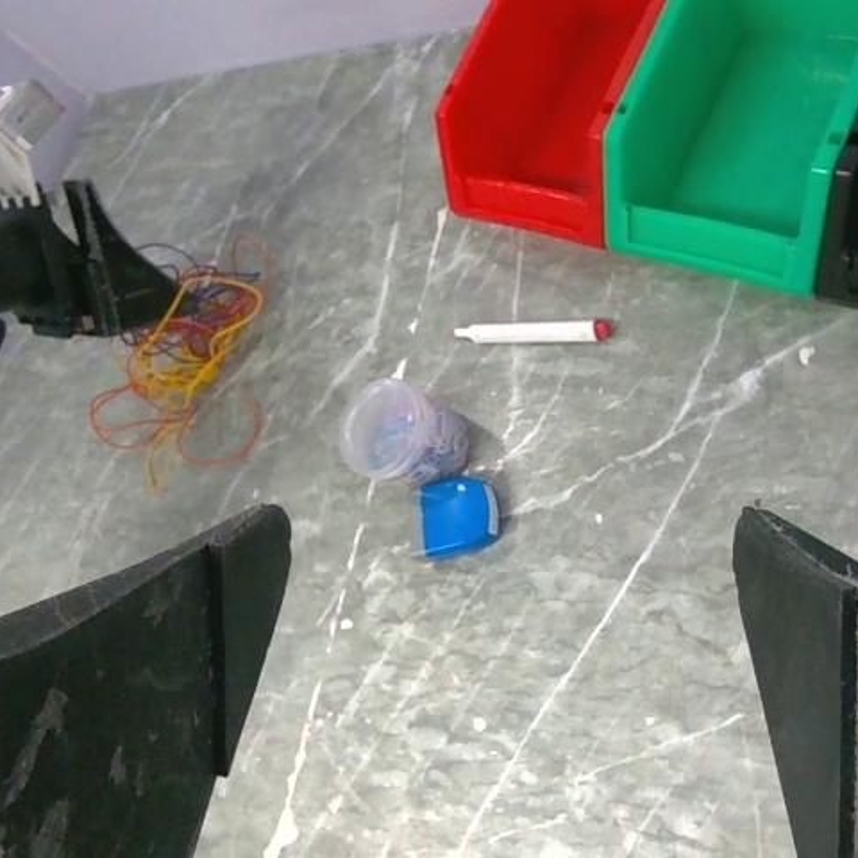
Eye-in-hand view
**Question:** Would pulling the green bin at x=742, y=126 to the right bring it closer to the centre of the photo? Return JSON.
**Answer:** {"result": "no"}

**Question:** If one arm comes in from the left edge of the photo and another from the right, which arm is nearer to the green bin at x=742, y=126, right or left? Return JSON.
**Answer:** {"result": "right"}

